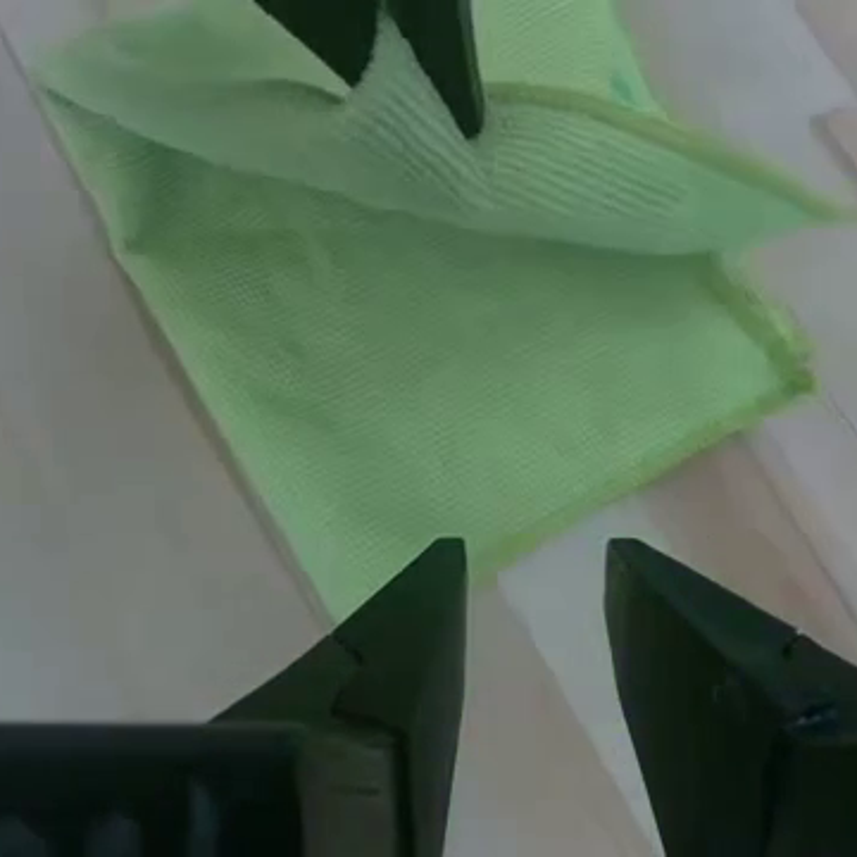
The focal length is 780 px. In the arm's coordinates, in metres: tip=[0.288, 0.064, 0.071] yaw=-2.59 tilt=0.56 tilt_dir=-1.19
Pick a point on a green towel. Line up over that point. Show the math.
Green towel: at (472, 332)
Going straight down, the gripper lands at: (471, 572)
Error right in the image ≈ 0.000 m
Error up in the image ≈ 0.063 m
Image right, in the arm's axes = (cos(yaw), sin(yaw)) = (cos(-2.59), sin(-2.59)) = (-0.852, -0.524)
Image up, in the arm's axes = (-sin(yaw), cos(yaw)) = (0.524, -0.852)
Move = error right · image right + error up · image up = 0.000 · (-0.852, -0.524) + 0.063 · (0.524, -0.852) = (0.033, -0.054) m
New position = tip + move = (0.288, 0.064) + (0.033, -0.054) = (0.321, 0.010) m
Length of the move = √(0.033² + (-0.054)²) = 0.063 m
Lined up to begin with (within 0.02 m)? 0.063 ≥ 0.02, so no
